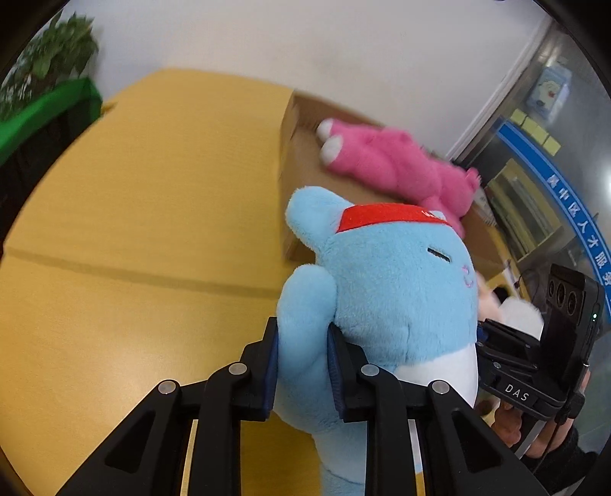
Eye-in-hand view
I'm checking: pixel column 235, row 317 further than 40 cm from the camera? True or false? False
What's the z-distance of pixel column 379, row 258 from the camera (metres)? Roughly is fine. Approximately 0.10 m.
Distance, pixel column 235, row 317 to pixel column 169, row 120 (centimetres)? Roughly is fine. Somewhere around 38 cm.
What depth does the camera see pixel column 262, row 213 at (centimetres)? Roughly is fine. 27 cm.
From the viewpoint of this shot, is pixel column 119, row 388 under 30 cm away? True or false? True
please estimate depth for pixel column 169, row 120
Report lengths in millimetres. 318 mm, roughly.
